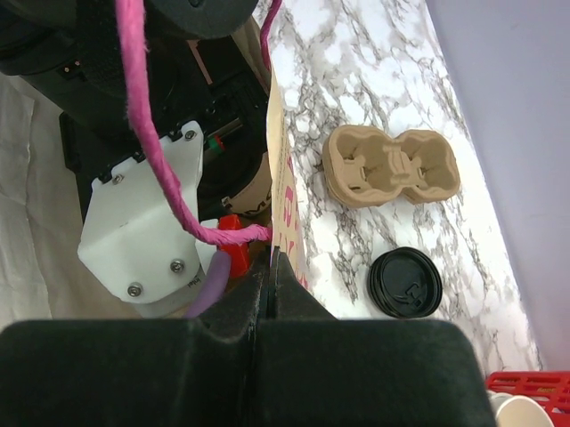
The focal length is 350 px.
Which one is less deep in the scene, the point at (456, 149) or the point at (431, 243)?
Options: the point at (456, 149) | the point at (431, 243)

the point at (431, 243)

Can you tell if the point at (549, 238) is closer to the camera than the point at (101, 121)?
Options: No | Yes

No

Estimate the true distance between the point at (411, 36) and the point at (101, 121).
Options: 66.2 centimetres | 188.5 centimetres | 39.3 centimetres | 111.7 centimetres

66.2 centimetres

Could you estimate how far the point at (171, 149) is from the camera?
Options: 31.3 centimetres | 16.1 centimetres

16.1 centimetres

